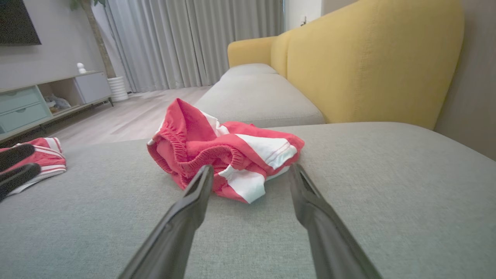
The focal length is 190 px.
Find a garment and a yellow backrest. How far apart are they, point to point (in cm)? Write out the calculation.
Garment: at (250, 153), depth ≈ 22.7 cm
Yellow backrest: at (372, 54), depth ≈ 50.8 cm
Difference across the image ≈ 43.2 cm
Depth difference = 50.8 - 22.7 = 28.1 cm
Total distance = sqrt(difference across the image^2 + depth difference^2) = sqrt(43.2^2 + 28.1^2) = 51.5 cm
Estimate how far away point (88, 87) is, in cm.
229.9
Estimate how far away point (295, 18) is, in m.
2.37
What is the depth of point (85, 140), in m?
1.63
